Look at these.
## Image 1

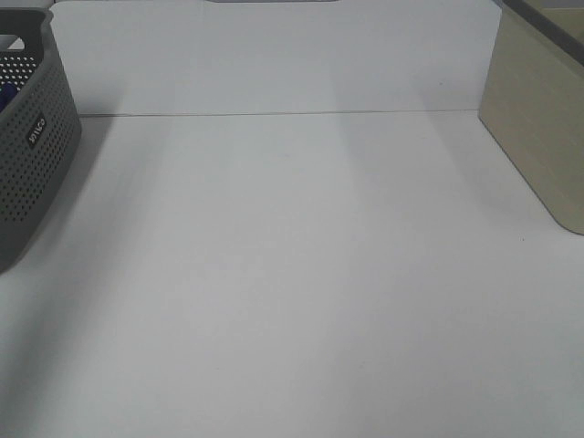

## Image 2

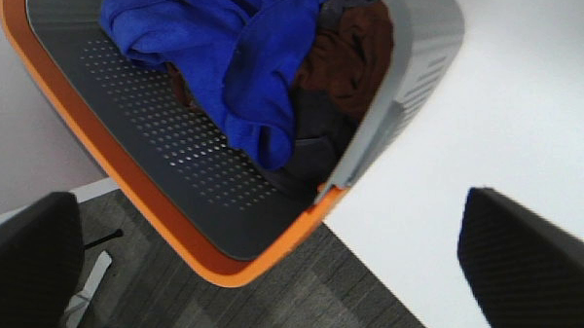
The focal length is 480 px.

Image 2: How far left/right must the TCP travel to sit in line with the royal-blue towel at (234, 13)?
Left: 1.2 inches.
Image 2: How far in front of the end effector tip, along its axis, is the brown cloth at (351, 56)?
About 12.3 inches.
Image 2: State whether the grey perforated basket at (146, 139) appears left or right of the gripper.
Left.
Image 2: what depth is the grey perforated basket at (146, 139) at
About 18.0 inches.
